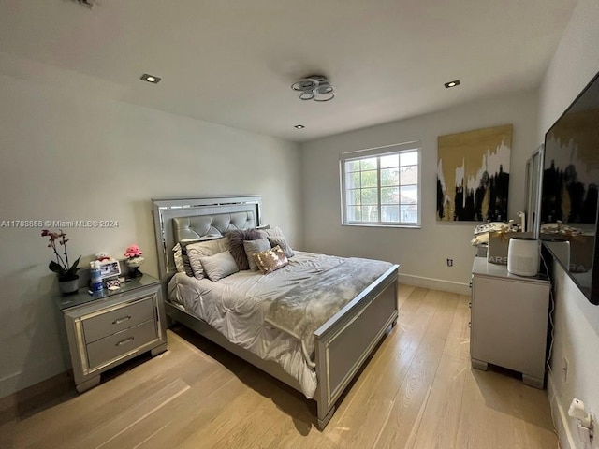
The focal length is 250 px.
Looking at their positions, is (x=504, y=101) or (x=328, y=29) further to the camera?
(x=504, y=101)

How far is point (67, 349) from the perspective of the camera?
220 centimetres

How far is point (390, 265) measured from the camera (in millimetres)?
2703

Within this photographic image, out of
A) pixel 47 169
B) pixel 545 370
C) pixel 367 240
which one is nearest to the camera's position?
pixel 545 370

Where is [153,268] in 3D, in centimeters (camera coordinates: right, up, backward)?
(-164, -50, -282)

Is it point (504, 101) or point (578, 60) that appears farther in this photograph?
point (504, 101)

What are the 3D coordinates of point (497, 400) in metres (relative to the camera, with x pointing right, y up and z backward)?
(1.35, -1.20, -1.71)

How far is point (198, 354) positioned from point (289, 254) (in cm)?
146

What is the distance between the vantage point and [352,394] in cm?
183

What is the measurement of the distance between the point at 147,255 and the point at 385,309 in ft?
8.47

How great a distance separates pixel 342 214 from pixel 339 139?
128cm

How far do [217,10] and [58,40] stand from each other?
1060 millimetres

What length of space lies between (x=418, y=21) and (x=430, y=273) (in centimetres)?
307

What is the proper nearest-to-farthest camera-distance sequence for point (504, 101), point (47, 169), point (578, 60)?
point (578, 60) < point (47, 169) < point (504, 101)

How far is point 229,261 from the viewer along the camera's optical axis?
2723mm

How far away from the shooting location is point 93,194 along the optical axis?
7.80ft

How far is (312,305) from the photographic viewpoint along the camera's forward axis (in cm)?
179

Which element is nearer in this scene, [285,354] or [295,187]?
[285,354]

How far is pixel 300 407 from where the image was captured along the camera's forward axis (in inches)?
68.1

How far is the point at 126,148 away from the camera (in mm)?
2586

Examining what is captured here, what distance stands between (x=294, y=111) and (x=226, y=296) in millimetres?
2220

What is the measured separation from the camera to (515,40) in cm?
175

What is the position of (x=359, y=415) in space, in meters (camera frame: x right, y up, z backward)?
(0.40, -1.26, -1.65)
